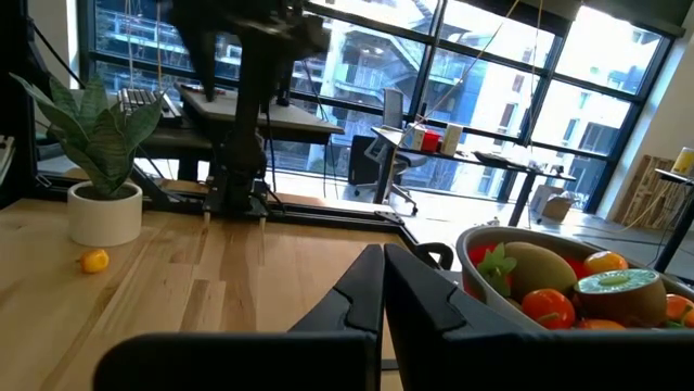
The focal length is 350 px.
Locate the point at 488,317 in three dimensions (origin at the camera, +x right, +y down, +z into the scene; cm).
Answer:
(2.4, 2.2, 6.2)

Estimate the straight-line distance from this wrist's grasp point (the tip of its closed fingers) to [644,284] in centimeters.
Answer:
20.7

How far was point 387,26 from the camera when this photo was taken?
351.9 centimetres

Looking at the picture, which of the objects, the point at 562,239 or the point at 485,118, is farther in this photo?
the point at 485,118

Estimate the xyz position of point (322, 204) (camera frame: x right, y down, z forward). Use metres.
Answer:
(-0.078, 0.023, 0.866)

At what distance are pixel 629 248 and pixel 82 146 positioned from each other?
4.78 m

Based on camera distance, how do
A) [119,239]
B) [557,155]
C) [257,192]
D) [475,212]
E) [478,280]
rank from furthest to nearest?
[557,155] > [475,212] > [257,192] > [119,239] > [478,280]

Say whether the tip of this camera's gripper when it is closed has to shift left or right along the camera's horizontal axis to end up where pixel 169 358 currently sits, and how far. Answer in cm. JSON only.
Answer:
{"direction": "left", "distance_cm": 2.9}

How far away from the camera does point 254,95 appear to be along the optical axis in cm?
61.2

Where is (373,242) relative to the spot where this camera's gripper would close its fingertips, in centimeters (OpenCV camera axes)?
(3.0, 8.3, 64.7)

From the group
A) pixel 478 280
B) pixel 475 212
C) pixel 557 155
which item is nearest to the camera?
pixel 478 280

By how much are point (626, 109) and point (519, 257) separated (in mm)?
5412

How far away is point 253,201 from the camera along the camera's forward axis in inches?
29.61

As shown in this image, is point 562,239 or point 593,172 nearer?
point 562,239

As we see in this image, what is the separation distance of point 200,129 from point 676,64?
526.4cm

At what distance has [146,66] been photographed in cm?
324.0

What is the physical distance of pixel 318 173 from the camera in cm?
374.5

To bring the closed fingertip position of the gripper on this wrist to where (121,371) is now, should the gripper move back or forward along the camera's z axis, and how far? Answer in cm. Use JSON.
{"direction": "back", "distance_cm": 7.4}

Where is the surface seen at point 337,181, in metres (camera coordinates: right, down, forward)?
(-0.176, -0.143, 3.714)

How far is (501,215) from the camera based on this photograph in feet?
13.07

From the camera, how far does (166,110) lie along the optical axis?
1.08m

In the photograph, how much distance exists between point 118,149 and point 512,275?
530mm

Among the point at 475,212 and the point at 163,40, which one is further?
the point at 475,212

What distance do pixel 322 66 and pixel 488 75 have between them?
186.4 centimetres

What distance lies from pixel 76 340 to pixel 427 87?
384.1 cm

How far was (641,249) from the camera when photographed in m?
3.84

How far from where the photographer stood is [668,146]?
424.5 centimetres
